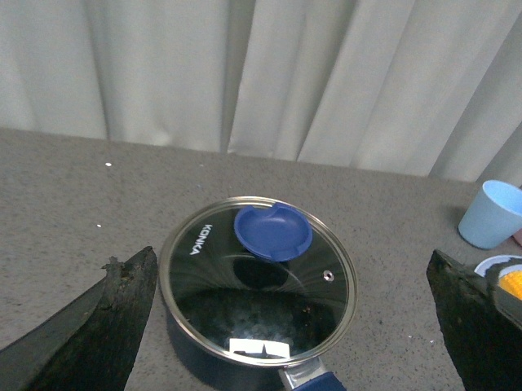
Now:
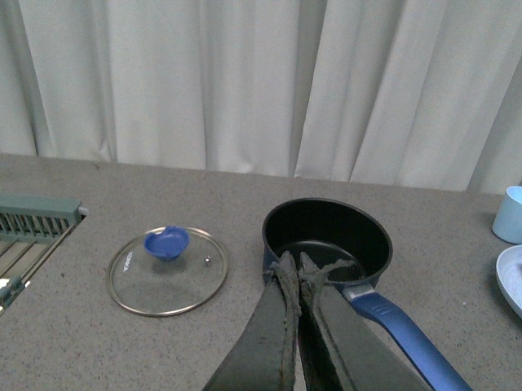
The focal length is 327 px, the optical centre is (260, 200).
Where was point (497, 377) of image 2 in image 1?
out of view
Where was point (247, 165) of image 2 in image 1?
[164, 135]
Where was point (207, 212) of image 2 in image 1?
[98, 207]
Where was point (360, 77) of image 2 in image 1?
[318, 23]
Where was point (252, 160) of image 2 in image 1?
[171, 130]
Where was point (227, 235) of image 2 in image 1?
[123, 245]
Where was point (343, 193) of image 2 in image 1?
[289, 178]
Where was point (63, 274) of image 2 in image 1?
out of view
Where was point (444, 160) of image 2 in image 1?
[411, 140]
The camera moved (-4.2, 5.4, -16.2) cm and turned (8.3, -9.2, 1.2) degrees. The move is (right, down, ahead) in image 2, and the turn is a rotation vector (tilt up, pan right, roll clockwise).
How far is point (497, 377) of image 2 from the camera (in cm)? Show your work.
Match in image 1: out of view, so can't triangulate
Depth ~ 37.0 cm
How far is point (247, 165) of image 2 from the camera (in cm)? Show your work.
Match in image 1: (164, 135)
Lens distortion: small
Corrected for the turn = (164, 135) rotated by (-8.3, 9.2, -1.2) degrees = (219, 186)
Parallax in x = 219 - 247 = -28 px
Pixels from centre = 219 - 260 = -41 px
Depth = (focal length * move right - pixels from centre * move ahead) / parallax = (327 * (-4.2) - (-41) * (-16.2)) / (-28) = (-1373.4 - 664.2) / (-28) = -2037.6 / (-28) = 72.8 cm
